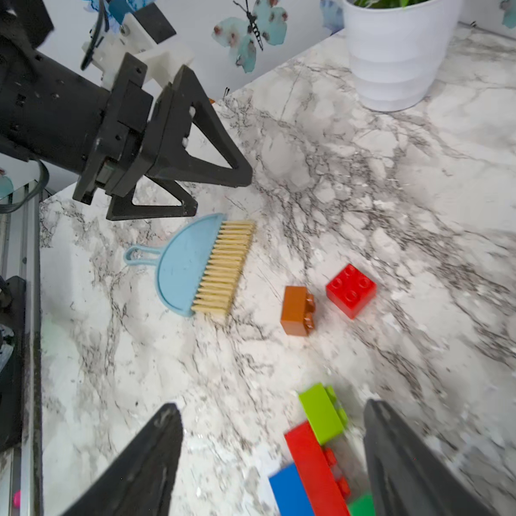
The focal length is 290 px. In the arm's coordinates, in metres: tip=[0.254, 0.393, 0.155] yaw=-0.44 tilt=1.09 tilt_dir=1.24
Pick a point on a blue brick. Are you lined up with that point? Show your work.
Blue brick: pixel (291, 490)
Where the gripper would land if it went straight down: (306, 447)
Error right in the image ≈ -0.011 m
Error up in the image ≈ -0.021 m
Image right, in the arm's axes = (cos(yaw), sin(yaw)) = (cos(-0.44), sin(-0.44)) = (0.905, -0.426)
Image up, in the arm's axes = (-sin(yaw), cos(yaw)) = (0.426, 0.905)
Move = error right × image right + error up × image up = -0.011 × (0.905, -0.426) + (-0.021) × (0.426, 0.905) = (-0.019, -0.014) m
New position = tip + move = (0.254, 0.393) + (-0.019, -0.014) = (0.235, 0.379) m
Length of the move = √((-0.019)² + (-0.014)²) = 0.024 m
Lined up (within 0.02 m)? 0.024 ≥ 0.02, so no
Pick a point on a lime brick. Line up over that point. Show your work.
Lime brick: pixel (320, 413)
Where the gripper would land if it went straight down: (306, 447)
Error right in the image ≈ 0.011 m
Error up in the image ≈ 0.019 m
Image right, in the arm's axes = (cos(yaw), sin(yaw)) = (cos(-0.44), sin(-0.44)) = (0.905, -0.426)
Image up, in the arm's axes = (-sin(yaw), cos(yaw)) = (0.426, 0.905)
Move = error right × image right + error up × image up = 0.011 × (0.905, -0.426) + 0.019 × (0.426, 0.905) = (0.018, 0.013) m
New position = tip + move = (0.254, 0.393) + (0.018, 0.013) = (0.272, 0.406) m
Length of the move = √(0.018² + 0.013²) = 0.022 m
Lined up already (within 0.02 m)? 0.022 ≥ 0.02, so no
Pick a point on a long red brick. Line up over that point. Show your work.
Long red brick: pixel (315, 468)
Where the gripper would land if it went straight down: (306, 447)
Error right in the image ≈ 0.005 m
Error up in the image ≈ -0.010 m
Image right, in the arm's axes = (cos(yaw), sin(yaw)) = (cos(-0.44), sin(-0.44)) = (0.905, -0.426)
Image up, in the arm's axes = (-sin(yaw), cos(yaw)) = (0.426, 0.905)
Move = error right × image right + error up × image up = 0.005 × (0.905, -0.426) + (-0.010) × (0.426, 0.905) = (0.000, -0.011) m
New position = tip + move = (0.254, 0.393) + (0.000, -0.011) = (0.254, 0.382) m
Length of the move = √(0.000² + (-0.011)²) = 0.011 m
Lined up already (within 0.02 m)? 0.011 < 0.02, so yes
